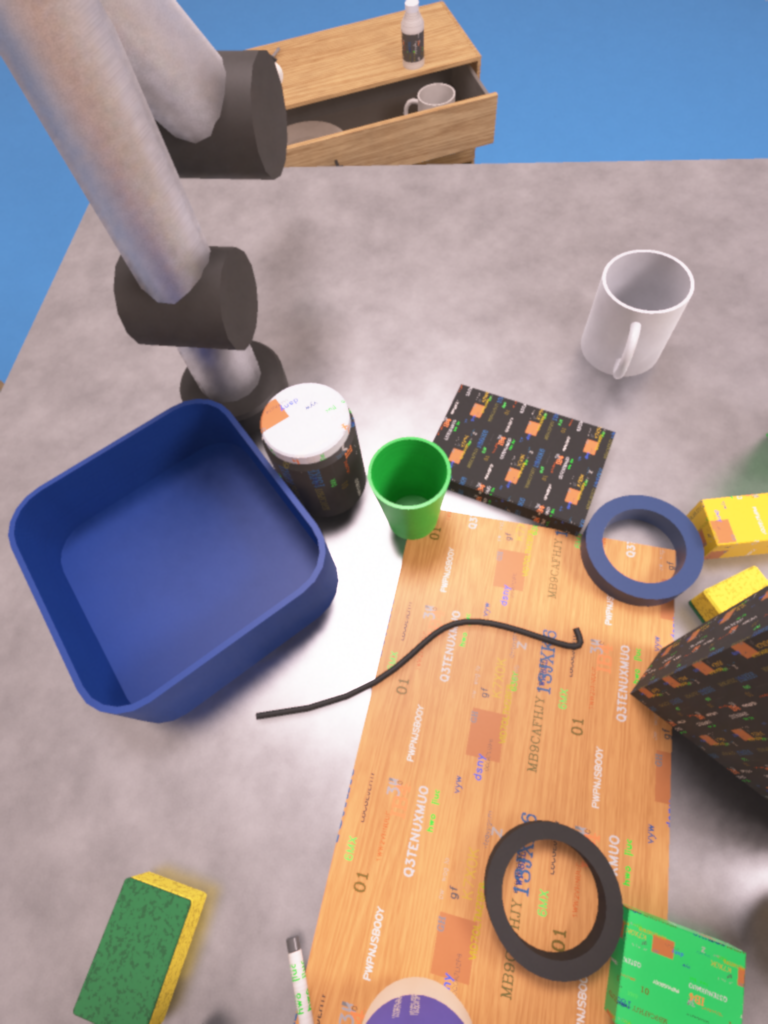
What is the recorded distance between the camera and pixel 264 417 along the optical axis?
0.516 metres

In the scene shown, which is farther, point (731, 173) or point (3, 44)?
point (731, 173)

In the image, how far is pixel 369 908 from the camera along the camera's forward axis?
0.450m

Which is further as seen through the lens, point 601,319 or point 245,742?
point 601,319

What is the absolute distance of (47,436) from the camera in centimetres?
68.1

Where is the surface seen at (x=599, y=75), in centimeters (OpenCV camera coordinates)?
(87.9, -178.0, 231.0)

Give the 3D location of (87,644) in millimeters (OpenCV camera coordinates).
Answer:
(-278, 124, 532)

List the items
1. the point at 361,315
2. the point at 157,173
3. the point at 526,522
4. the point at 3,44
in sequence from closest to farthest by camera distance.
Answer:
the point at 3,44 → the point at 157,173 → the point at 526,522 → the point at 361,315

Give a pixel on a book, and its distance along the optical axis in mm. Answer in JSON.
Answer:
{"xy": [523, 458], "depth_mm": 589}

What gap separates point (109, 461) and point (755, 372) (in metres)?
0.712

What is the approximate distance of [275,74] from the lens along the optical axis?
0.493 m

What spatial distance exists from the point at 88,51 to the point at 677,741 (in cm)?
65.5

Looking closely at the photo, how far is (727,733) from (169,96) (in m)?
0.627

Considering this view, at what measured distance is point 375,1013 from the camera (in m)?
0.386

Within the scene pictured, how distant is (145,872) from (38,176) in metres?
2.770

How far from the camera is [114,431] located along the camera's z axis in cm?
67.7

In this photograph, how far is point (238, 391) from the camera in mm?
628

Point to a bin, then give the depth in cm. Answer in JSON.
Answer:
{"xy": [170, 563], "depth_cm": 59.2}

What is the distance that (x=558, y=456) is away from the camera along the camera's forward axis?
587mm
